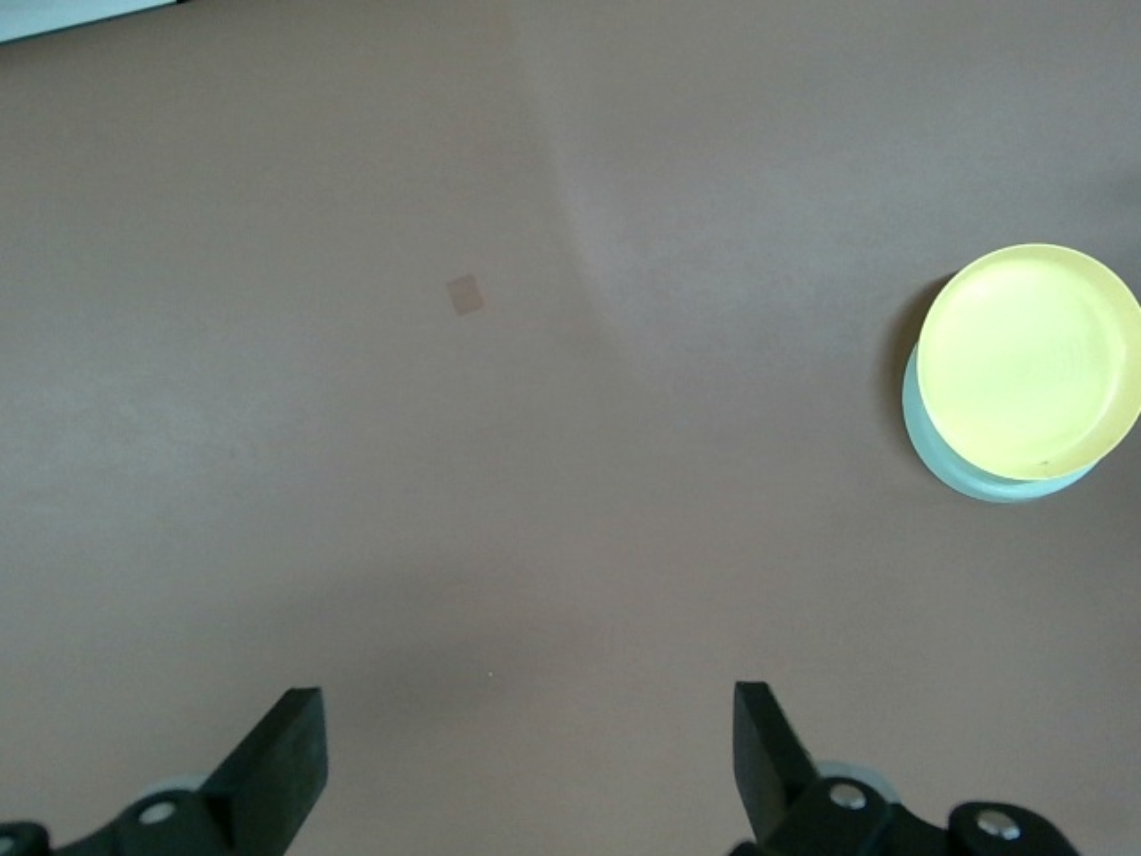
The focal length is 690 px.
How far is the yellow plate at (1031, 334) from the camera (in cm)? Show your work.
Actual size ≈ 18.0 cm
Edge pixels: (1028, 245), (1028, 478)
Size in the image = 478 − 245 = 233 px
Depth = focal length × actual size / size in the image = 690 × 18.0 / 233 = 53.3 cm
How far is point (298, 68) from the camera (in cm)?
56.0
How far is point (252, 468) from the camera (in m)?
0.576
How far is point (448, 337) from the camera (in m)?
0.570
